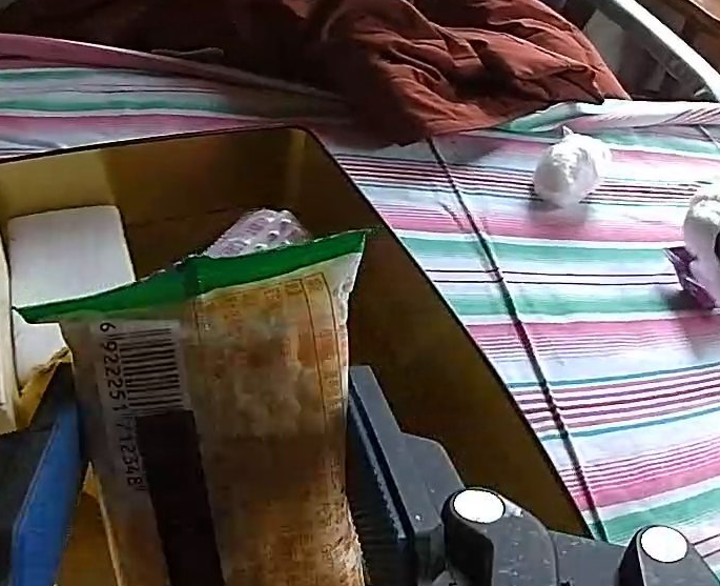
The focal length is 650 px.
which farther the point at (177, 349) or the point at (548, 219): point at (548, 219)
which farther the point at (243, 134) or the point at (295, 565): point at (243, 134)
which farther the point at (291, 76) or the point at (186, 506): point at (291, 76)
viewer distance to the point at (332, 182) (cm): 31.0
